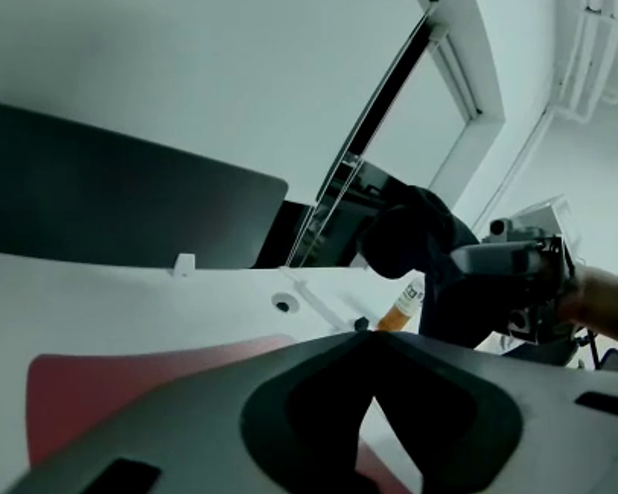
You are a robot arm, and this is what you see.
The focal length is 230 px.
The spot at pixel column 563, row 304 appears at a camera distance of 137 millimetres.
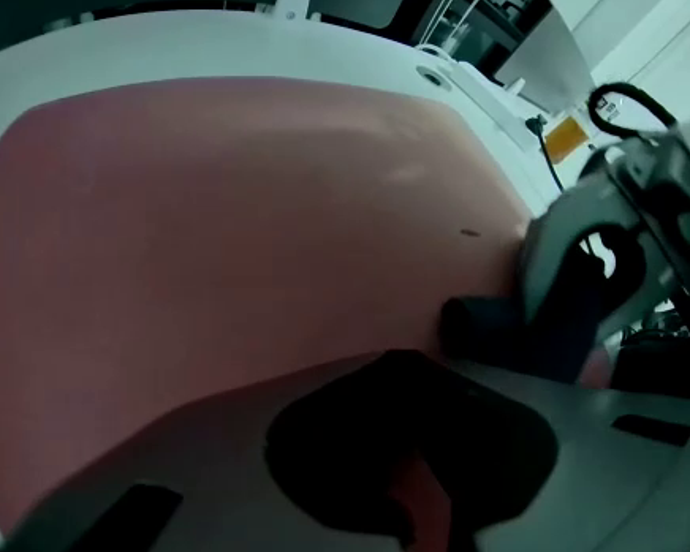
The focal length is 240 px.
The spot at pixel column 249, row 315 appears at a camera distance of 102 millimetres.
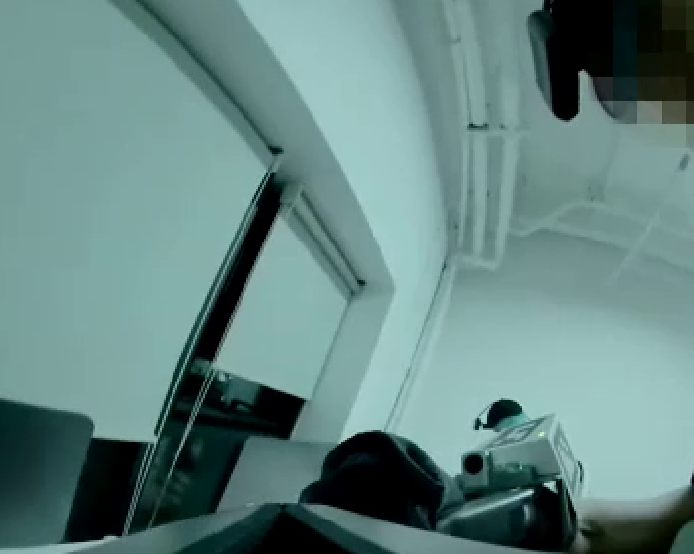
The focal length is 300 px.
The spot at pixel column 487, row 306 appears at a camera distance of 2531 millimetres.
